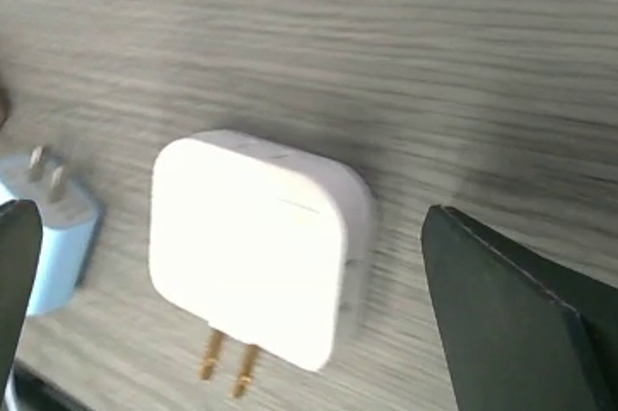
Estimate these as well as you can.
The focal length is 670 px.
What lateral correction lines the TCP up with the blue plug at pixel [38, 178]? In cm, please. Return JSON. Use signs: + is right.
Answer:
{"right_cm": -7.1}
tool tip to the white adapter at pixel [262, 224], distance please
In cm, please. Return JSON.
Answer:
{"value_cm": 2.8}
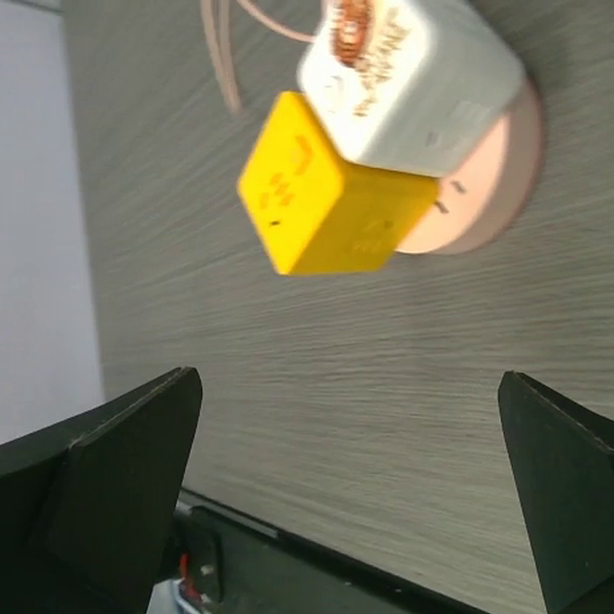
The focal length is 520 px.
What lateral correction lines the TCP up with the round pink socket? In cm, please. Return JSON. Use signs: + is right.
Answer:
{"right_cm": 5.5}
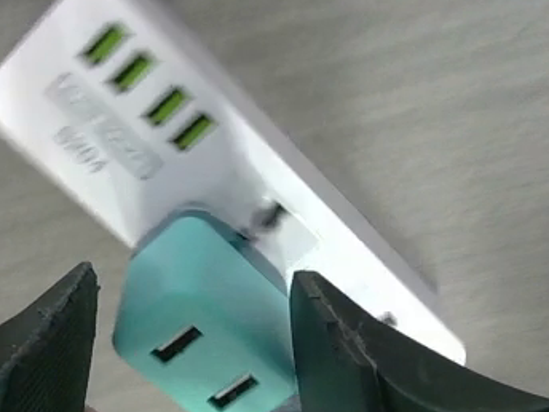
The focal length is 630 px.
What lateral correction lines the TCP up with the white socket strip? In cm, please. Return JSON. Positive means right.
Answer:
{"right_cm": -3.4}
